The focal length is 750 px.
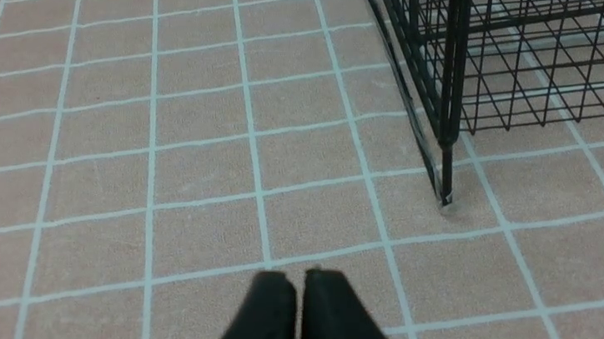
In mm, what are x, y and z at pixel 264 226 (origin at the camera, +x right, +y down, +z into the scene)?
(-16, 24, 322)

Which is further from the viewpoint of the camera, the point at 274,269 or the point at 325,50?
the point at 325,50

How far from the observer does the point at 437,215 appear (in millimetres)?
320

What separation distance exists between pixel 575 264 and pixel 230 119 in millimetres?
172

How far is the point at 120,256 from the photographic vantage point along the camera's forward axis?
316mm

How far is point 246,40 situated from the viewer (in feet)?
1.39

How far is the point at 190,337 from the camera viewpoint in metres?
0.28

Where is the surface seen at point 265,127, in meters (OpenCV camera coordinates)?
(-0.018, -0.021, 0.368)

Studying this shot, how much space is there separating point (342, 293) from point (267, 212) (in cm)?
22.3

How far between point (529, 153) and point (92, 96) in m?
0.22

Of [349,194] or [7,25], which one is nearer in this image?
[349,194]

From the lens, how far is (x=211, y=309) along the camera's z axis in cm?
29.4

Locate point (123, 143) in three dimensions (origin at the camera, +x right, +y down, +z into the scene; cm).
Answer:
(-8.7, -1.3, 36.7)

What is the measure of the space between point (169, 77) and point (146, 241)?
0.12 m

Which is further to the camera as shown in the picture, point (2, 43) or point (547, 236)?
point (2, 43)

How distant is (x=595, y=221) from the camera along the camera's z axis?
0.31 meters

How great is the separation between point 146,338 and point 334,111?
14.8 centimetres

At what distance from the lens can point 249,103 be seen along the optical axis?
0.38m

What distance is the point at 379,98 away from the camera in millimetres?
378

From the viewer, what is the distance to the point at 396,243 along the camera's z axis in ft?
1.02

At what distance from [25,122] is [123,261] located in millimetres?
115
